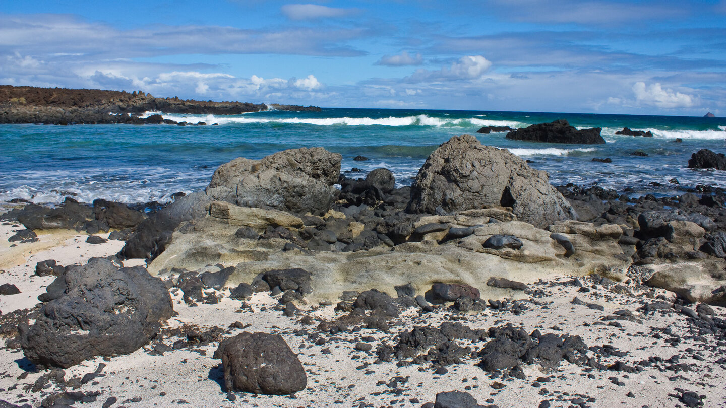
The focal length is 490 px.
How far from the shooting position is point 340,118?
4991cm

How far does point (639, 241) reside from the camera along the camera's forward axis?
640 centimetres

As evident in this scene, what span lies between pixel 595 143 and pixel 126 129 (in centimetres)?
3029

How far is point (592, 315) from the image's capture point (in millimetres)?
4656

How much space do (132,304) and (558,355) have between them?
3.45 m

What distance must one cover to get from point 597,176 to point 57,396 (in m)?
16.2

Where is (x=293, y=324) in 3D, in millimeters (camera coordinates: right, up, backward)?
(-636, -1095, -4477)

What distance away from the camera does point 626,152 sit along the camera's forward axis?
24484 mm

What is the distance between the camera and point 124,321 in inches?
154

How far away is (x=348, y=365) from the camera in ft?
12.3

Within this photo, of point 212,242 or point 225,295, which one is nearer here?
point 225,295

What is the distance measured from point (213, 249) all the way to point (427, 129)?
3532cm

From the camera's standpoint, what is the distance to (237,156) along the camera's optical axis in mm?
20094

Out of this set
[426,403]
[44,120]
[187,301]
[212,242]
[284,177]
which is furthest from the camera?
[44,120]

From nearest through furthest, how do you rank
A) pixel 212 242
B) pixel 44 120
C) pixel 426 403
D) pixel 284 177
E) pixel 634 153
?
1. pixel 426 403
2. pixel 212 242
3. pixel 284 177
4. pixel 634 153
5. pixel 44 120

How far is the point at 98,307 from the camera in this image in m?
3.87

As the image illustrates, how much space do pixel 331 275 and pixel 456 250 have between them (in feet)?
5.03

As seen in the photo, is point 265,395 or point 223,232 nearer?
point 265,395

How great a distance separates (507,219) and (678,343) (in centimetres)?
332

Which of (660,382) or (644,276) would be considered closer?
(660,382)

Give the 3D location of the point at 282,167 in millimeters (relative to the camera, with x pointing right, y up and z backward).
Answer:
(-1483, 665, -9062)

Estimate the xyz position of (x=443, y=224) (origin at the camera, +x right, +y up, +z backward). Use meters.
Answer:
(1.09, -0.28, -6.64)

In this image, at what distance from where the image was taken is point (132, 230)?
804 centimetres
